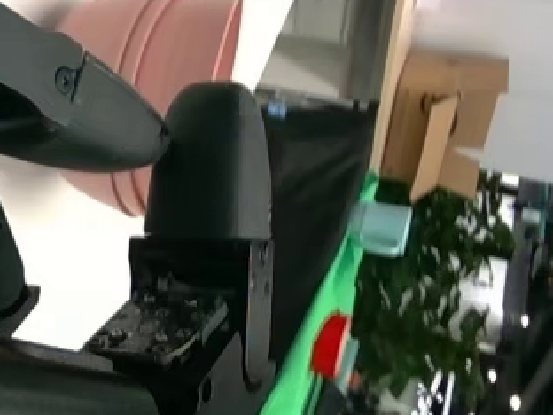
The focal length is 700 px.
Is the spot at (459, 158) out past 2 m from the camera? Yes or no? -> yes
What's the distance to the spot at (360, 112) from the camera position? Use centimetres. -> 124.3 cm
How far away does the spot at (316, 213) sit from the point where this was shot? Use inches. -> 44.8 in
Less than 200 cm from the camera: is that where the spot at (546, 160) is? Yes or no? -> no
